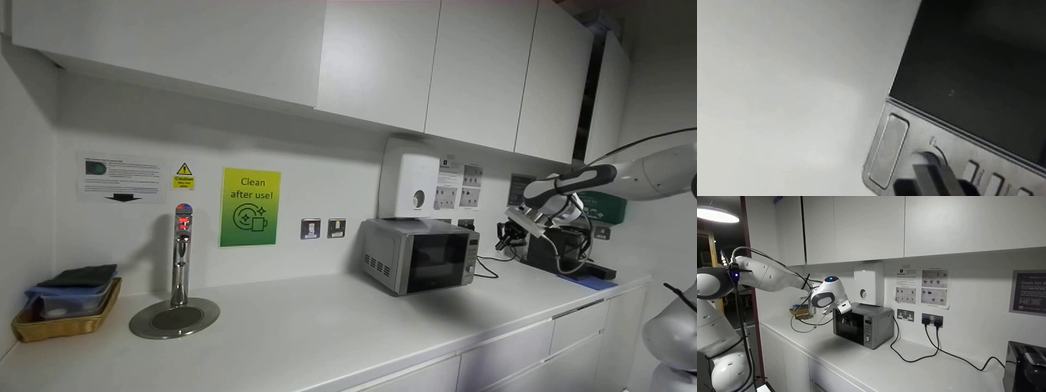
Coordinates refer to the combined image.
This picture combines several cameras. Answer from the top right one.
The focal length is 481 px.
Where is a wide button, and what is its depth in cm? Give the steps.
Position in the image: (889, 150)
Opposite edges: (876, 184), (899, 118)
Size in the image = √((899 − 876)² + (184 − 118)²) = 70 px
Physical size ≈ 5.8 cm
Depth = focal length × physical size / size in the image = 481 × 5.8 / 70 = 39.9 cm
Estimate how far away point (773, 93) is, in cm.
36.9
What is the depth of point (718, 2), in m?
0.325
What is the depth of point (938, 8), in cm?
37.3
